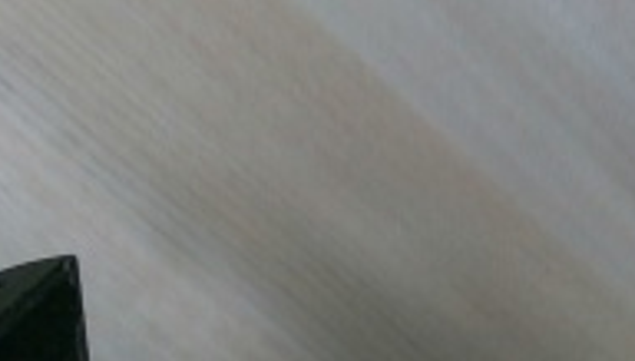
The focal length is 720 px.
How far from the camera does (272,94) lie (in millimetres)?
143

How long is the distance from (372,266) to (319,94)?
0.035 meters

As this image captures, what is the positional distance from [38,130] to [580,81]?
106 mm

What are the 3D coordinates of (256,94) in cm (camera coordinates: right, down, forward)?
(-1.1, -1.6, 14.3)

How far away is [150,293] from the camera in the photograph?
0.145 metres

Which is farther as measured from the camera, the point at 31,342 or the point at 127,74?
the point at 127,74

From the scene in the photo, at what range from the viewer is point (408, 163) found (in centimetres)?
14.2

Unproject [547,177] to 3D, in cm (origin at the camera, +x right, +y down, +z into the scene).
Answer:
(4.6, -0.1, 14.1)

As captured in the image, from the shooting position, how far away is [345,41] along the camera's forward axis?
0.466 ft

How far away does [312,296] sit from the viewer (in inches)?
5.64

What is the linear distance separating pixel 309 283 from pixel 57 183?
53mm

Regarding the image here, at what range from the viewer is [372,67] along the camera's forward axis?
0.142 m

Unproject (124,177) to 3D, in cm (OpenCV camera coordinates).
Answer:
(-3.7, 0.0, 14.4)

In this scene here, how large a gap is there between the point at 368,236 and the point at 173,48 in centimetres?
5.3

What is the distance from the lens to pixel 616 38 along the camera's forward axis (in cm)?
14.0

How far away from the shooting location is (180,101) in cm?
14.4

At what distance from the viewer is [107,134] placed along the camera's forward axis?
14.4 cm

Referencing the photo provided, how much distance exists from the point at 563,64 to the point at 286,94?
0.055 meters

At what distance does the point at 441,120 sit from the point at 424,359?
0.157 ft

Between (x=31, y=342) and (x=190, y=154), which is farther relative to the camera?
(x=190, y=154)

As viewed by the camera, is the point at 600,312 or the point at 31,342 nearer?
the point at 31,342
